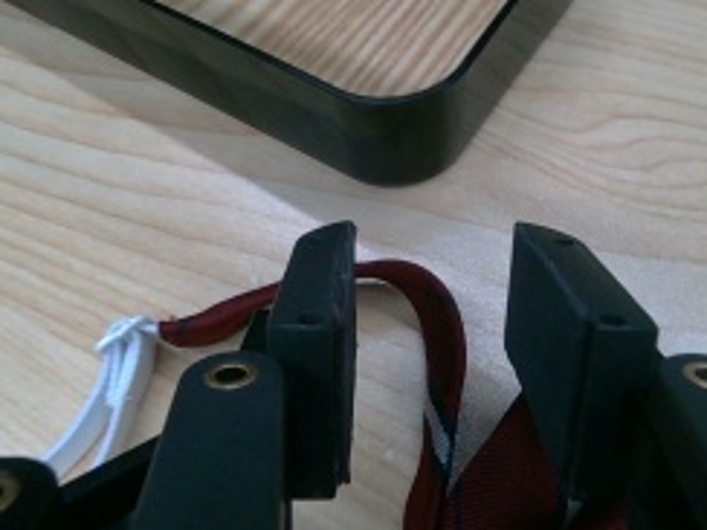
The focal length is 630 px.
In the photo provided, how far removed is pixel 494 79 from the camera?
14.1 centimetres

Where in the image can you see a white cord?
[111, 386]

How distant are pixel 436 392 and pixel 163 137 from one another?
0.314 ft

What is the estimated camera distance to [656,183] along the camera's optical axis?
5.53 inches

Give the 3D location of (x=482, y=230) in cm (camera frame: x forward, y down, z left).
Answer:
(14.0, -0.8, -2.9)

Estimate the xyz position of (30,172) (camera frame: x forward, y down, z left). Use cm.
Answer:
(16.3, -2.4, 8.2)

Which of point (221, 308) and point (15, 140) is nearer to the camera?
point (221, 308)

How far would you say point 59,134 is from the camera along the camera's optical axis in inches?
6.61

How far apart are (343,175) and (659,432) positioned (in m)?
0.100

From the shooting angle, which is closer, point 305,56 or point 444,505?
point 444,505

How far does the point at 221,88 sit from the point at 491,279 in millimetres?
79

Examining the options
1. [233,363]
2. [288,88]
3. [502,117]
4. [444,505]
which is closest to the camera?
[233,363]

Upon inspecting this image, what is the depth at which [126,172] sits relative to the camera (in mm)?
160

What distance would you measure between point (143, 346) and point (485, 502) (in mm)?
78

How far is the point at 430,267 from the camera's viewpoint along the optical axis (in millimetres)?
137

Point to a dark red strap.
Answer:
(436,328)

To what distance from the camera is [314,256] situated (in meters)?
0.091

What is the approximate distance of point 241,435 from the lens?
0.062 m

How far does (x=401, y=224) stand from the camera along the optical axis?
14.3 centimetres
